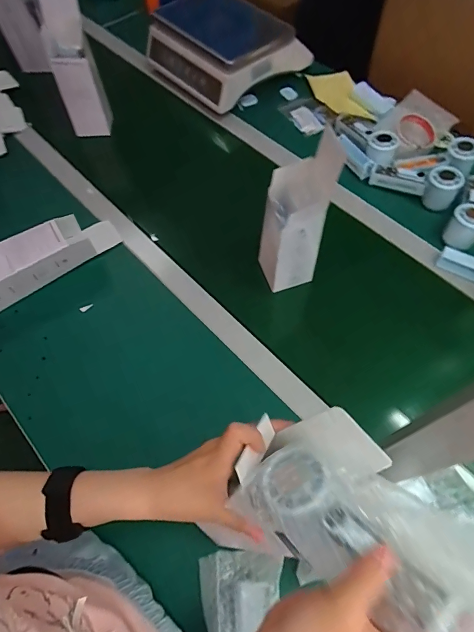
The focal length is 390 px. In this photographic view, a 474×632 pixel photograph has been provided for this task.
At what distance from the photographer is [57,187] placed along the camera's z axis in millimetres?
851

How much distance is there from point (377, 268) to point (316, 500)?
511 mm

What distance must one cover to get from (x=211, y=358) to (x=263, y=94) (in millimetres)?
624

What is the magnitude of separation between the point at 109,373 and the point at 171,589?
0.32 metres

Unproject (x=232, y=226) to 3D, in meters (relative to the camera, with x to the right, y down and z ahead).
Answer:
(-0.019, -0.376, 1.638)

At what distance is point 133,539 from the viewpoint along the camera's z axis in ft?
1.53

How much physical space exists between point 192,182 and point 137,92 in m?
0.47

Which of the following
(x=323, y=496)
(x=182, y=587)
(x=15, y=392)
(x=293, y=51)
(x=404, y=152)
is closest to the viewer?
(x=323, y=496)

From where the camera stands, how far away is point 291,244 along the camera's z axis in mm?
554

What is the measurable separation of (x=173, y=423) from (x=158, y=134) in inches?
34.38

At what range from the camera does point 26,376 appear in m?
0.58

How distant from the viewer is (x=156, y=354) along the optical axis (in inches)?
26.25

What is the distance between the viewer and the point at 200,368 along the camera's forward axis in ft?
2.31

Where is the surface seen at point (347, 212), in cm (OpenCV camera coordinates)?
(18.5, -17.4, 65.1)

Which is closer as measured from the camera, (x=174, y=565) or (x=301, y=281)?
(x=174, y=565)

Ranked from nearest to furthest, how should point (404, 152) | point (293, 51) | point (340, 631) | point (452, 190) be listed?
point (340, 631), point (452, 190), point (404, 152), point (293, 51)

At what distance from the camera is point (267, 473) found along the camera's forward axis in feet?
1.06

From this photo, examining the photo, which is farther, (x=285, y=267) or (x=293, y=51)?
(x=293, y=51)

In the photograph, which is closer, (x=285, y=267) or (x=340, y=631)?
(x=340, y=631)

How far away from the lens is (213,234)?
5.451 ft

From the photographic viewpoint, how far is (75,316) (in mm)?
636

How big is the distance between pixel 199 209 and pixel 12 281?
1045mm

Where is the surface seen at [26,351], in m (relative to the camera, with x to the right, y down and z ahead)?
(-0.325, 0.055, 0.600)
